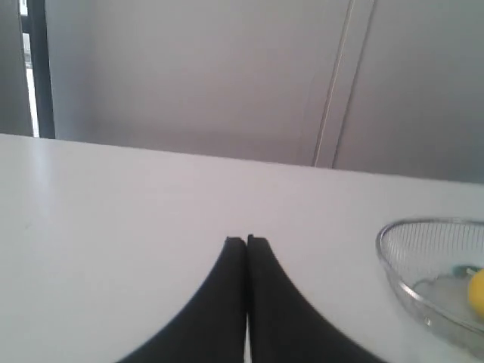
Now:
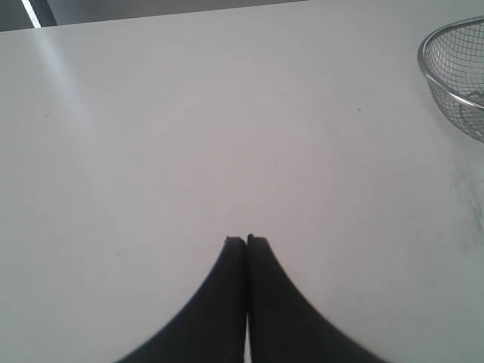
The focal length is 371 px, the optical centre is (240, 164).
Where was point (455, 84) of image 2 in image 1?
[405, 272]
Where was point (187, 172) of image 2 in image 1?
[150, 317]
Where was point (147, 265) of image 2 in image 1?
out of view
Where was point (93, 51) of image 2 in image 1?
[84, 169]
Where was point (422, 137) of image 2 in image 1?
[375, 320]
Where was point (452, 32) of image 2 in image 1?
[404, 226]
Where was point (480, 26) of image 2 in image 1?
[427, 224]
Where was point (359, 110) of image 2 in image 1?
[321, 279]
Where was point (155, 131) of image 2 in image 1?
[126, 264]
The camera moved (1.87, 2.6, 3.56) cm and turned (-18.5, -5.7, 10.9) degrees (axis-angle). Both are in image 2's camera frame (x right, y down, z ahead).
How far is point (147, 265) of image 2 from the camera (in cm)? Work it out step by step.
Same point in image 1: out of view, so can't triangulate
Estimated depth ≈ 26.6 cm
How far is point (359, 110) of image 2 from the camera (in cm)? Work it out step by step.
Same point in image 1: (321, 279)
Lens distortion: small
Corrected for the turn = (321, 279) rotated by (18.5, 5.7, -10.9) degrees = (366, 137)
Disparity in y = 137 − 110 = 27 px
Pixels from centre = 137 − 164 = -27 px
Depth = (focal length × move down − pixels from centre × move ahead) ÷ disparity = (371 × 2.6 − (-27) × 3.56) ÷ 27 = (964.6 − (-96.12)) ÷ 27 = 1060.72 ÷ 27 = 39.3 cm
